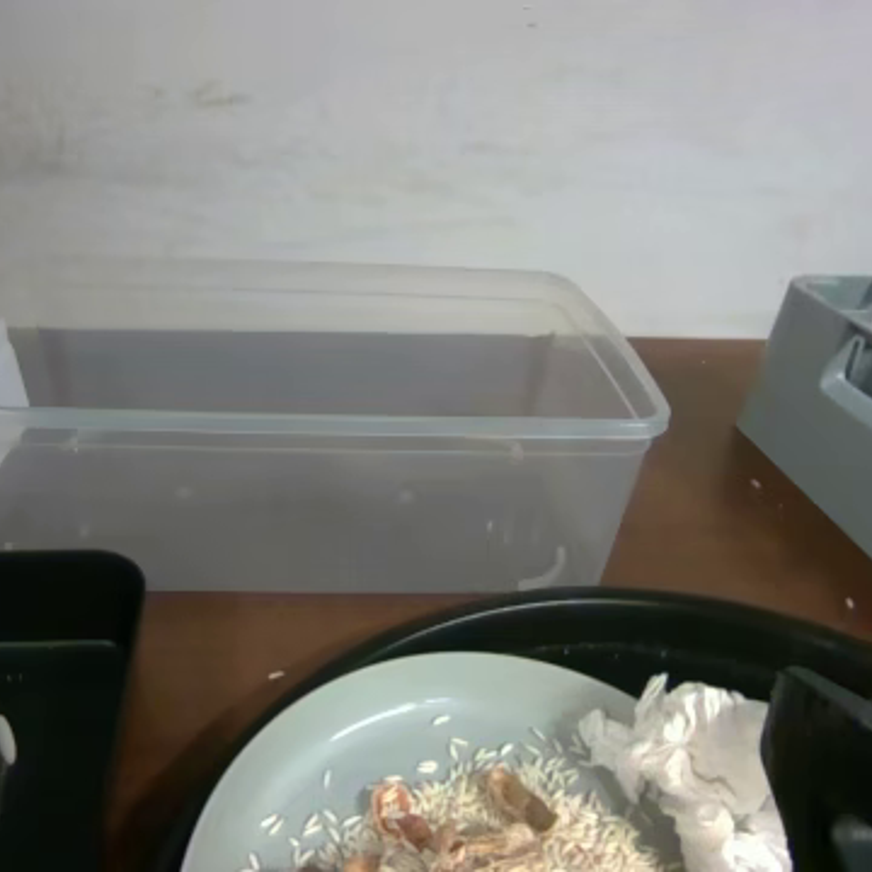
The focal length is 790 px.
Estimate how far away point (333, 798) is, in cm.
26.3
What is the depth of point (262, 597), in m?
0.35
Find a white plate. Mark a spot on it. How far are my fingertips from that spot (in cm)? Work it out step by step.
Where the fingertips would meet: at (382, 715), depth ≈ 9.5 cm
White plate: at (357, 735), depth ≈ 28.4 cm
Forward = object depth − fingertip depth = 28.4 − 9.5 = 18.9 cm
Right of the fingertips ≈ -1.1 cm
Down from the fingertips ≈ 7.4 cm
Total distance = √(forward² + right² + down²) = √(18.9² + (-1.1)² + 7.4²) = 20.3 cm
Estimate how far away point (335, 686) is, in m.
0.28
